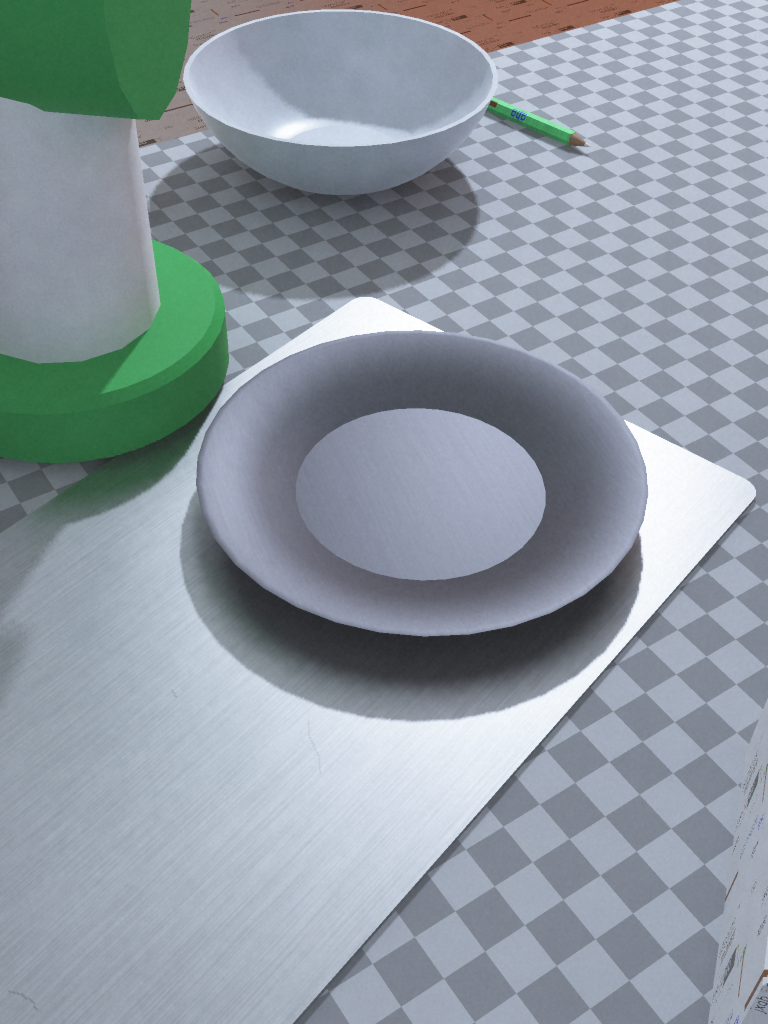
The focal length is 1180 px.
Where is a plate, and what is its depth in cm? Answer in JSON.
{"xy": [422, 483], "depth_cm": 50.3}
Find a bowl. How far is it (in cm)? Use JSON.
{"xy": [340, 96], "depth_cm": 74.8}
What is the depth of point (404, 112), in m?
0.74
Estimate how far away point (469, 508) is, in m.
0.49
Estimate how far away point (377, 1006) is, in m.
0.35
